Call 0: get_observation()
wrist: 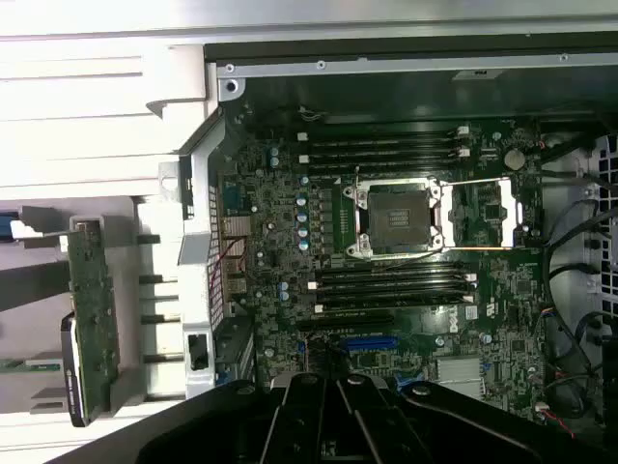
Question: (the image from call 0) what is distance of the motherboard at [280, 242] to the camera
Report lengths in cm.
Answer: 35.8 centimetres

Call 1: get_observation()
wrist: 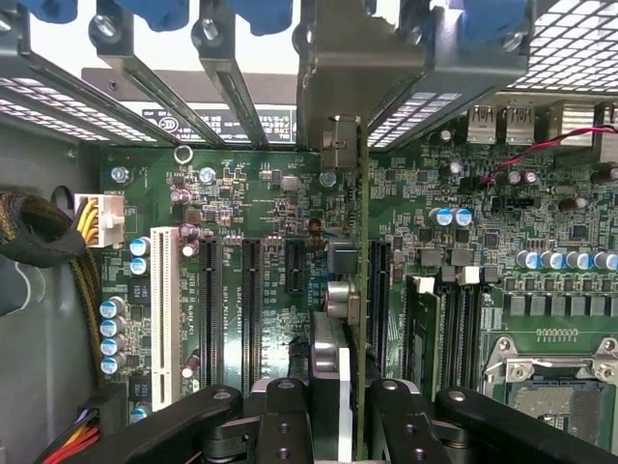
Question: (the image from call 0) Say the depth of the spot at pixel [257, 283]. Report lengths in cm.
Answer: 35.9 centimetres

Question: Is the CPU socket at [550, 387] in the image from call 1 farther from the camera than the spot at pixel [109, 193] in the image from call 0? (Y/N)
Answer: N

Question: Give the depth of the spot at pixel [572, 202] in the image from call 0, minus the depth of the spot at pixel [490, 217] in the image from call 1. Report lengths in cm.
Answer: 18.6 centimetres

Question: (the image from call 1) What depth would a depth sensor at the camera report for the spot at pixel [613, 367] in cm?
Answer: 19.3 centimetres

